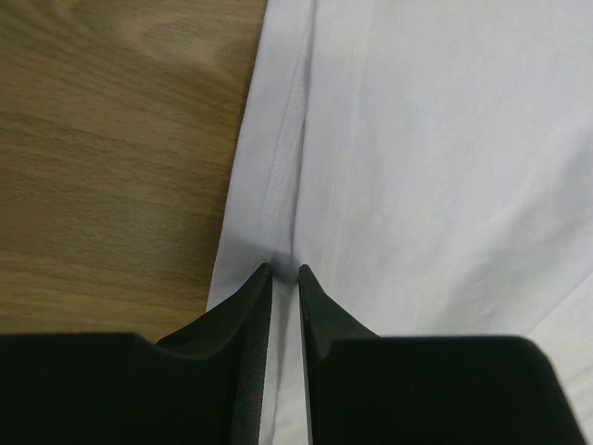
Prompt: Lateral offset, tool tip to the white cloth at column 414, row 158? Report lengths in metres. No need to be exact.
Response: 0.05 metres right or so.

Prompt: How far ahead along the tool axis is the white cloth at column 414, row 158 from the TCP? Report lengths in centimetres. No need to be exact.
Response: The white cloth at column 414, row 158 is 4 centimetres ahead.

